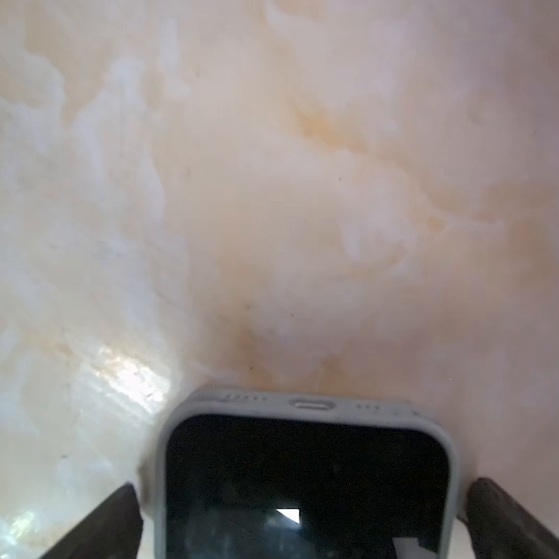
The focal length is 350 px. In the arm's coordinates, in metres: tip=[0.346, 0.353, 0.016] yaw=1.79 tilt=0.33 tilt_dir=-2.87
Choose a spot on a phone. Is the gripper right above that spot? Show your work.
Phone: at (305, 523)
Where the gripper would land: (307, 503)
Offset right in the image ~ 0.000 m
Offset up in the image ~ -0.001 m
Image right, in the arm's axes = (cos(yaw), sin(yaw)) = (cos(1.79), sin(1.79)) = (-0.217, 0.976)
Image up, in the arm's axes = (-sin(yaw), cos(yaw)) = (-0.976, -0.217)
Move = offset right * image right + offset up * image up = 0.000 * (-0.217, 0.976) + (-0.001) * (-0.976, -0.217) = (0.001, 0.000) m
Target = tip + move = (0.346, 0.353) + (0.001, 0.000) = (0.347, 0.353) m
Length of the move = sqrt(0.001**2 + 0.000**2) = 0.001 m
Lined up (within 0.02 m)? 0.001 < 0.02, so yes
